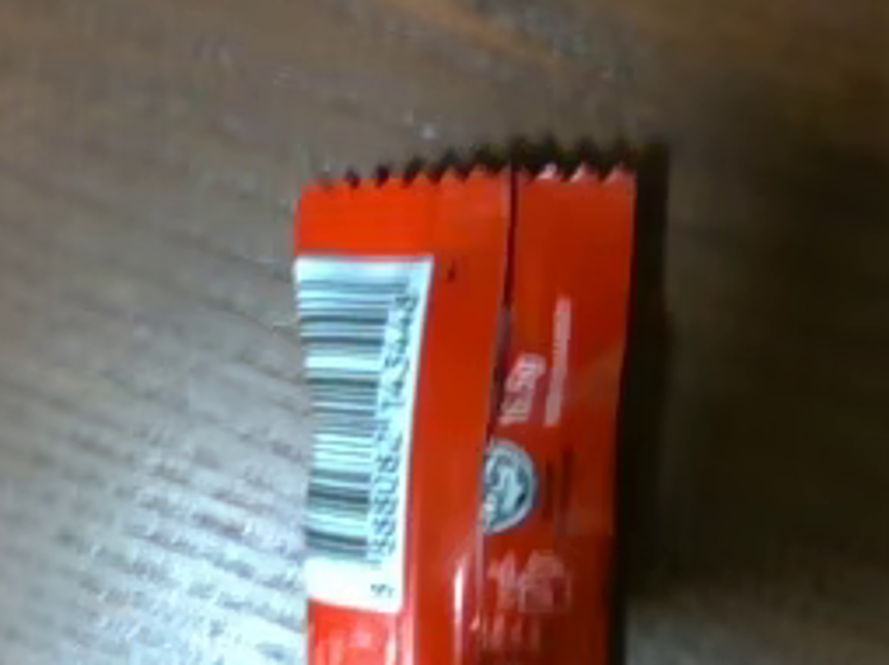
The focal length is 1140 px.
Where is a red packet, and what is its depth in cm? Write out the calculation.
Location: (463, 267)
Endpoints: (309, 644), (607, 644)
Span in pixels = 607 - 309 = 298 px
Actual span ≈ 3.0 cm
Depth = focal length × actual span / span in pixels = 1140 × 3.0 / 298 = 11.5 cm
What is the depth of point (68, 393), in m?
0.123
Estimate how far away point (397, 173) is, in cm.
11.0
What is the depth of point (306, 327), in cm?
11.2
